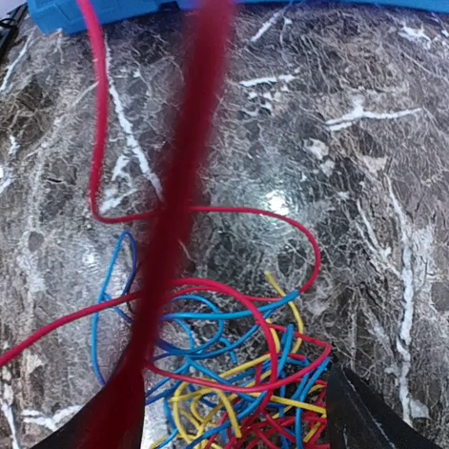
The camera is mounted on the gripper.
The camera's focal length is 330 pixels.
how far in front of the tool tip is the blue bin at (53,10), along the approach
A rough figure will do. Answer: 271 mm
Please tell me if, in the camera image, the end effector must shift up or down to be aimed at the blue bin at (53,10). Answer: up
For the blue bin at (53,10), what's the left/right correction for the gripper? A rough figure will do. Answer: left: 194 mm
